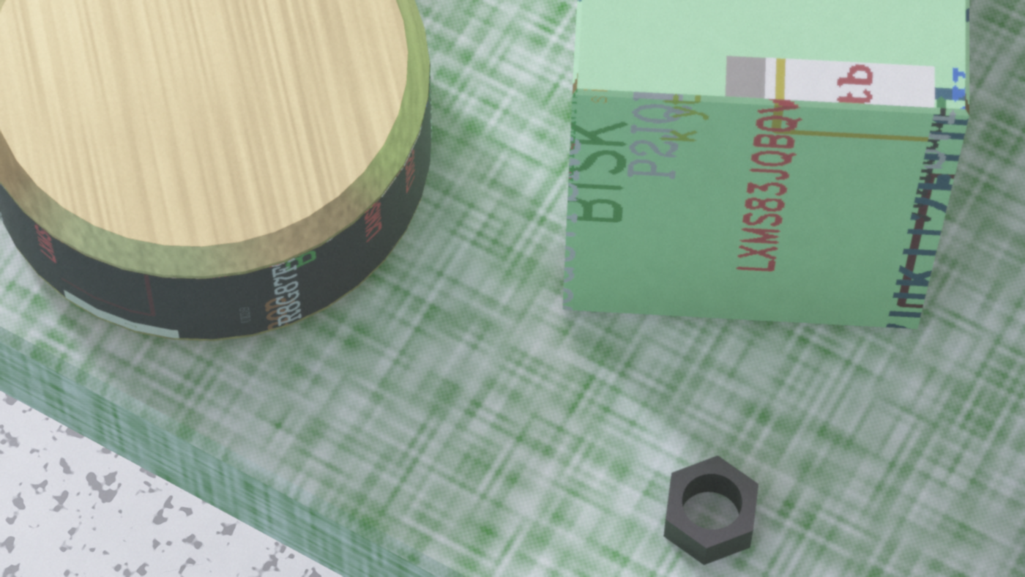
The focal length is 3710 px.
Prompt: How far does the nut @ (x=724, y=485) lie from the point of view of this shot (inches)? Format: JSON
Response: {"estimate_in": 26.7}

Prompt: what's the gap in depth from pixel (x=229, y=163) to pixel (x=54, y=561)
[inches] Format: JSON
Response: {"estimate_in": 37.4}

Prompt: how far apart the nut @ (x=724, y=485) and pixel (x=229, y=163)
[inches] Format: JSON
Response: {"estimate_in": 4.2}

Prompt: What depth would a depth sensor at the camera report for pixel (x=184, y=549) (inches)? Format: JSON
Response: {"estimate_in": 64.0}

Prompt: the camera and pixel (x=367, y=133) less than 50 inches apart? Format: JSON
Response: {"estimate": true}

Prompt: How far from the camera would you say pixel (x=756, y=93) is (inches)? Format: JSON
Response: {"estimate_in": 24.6}

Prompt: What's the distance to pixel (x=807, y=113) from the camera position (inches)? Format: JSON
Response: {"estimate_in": 24.6}

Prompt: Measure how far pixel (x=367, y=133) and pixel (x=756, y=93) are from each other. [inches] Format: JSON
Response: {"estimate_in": 3.4}

